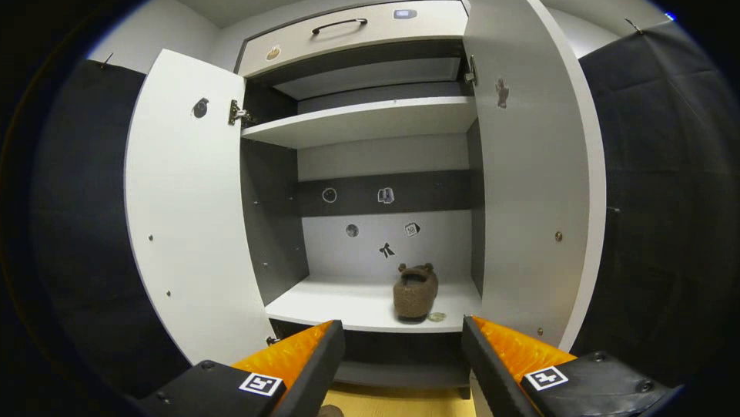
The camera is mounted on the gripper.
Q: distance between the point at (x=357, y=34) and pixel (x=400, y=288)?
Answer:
56 cm
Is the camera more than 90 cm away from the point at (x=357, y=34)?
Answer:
no
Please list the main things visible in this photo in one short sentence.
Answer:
The photo shows an open cabinet with shelves and stickers, a brown fuzzy object with small ears, dark coverings at the sides and two black and orange gripper fingers.
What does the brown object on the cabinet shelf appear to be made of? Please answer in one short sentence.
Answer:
It appears to be made of a soft, fuzzy fabric or yarn.
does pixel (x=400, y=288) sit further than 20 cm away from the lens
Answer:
yes
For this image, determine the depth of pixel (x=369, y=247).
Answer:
72 cm
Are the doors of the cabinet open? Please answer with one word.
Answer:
Yes
